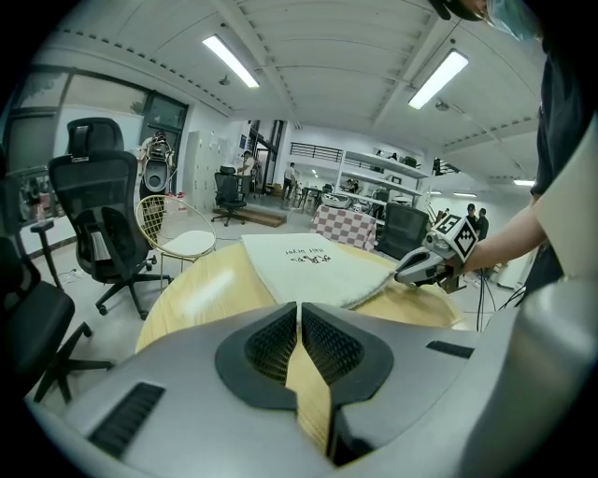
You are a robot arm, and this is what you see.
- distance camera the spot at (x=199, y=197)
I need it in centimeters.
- I'd estimate 276.2 centimeters.
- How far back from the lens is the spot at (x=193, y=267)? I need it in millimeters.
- The spot at (x=193, y=267) sits about 212 millimeters away.
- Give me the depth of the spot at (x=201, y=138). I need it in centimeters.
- It's 226.5 centimeters away.
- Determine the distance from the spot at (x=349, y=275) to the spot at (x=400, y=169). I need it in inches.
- 133.5 inches or so.
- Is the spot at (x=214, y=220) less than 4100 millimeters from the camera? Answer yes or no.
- Yes
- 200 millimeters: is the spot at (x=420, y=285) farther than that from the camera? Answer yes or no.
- Yes
